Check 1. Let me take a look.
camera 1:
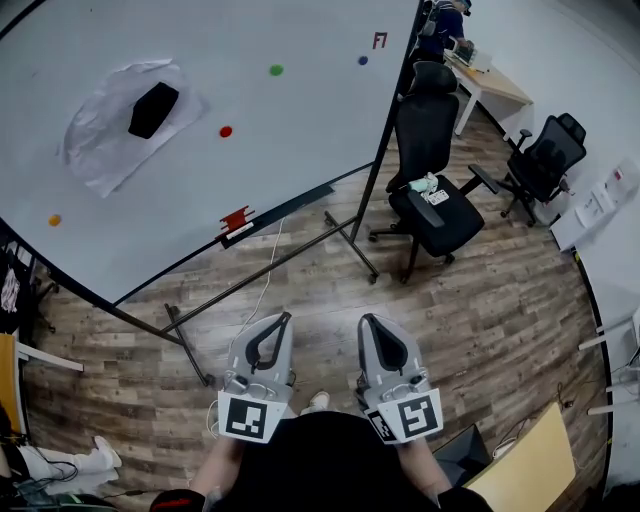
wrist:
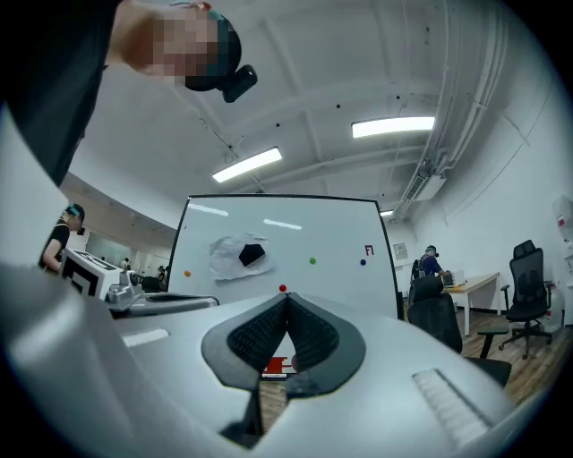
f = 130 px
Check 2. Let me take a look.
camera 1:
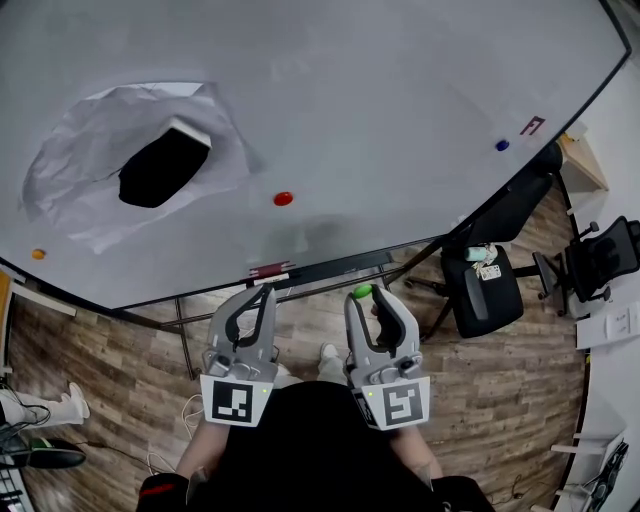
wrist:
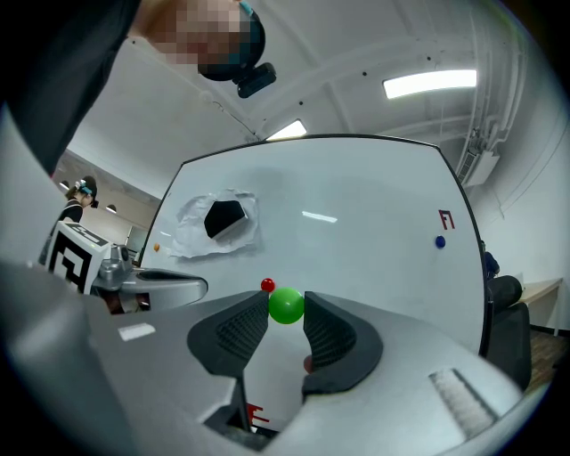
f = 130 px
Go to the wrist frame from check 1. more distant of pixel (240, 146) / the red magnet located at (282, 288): pixel (240, 146)
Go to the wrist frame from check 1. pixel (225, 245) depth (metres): 0.61
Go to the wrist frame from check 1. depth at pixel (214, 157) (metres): 2.44
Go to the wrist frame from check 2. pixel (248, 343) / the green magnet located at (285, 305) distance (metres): 0.04
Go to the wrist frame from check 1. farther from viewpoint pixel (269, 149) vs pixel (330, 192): pixel (330, 192)
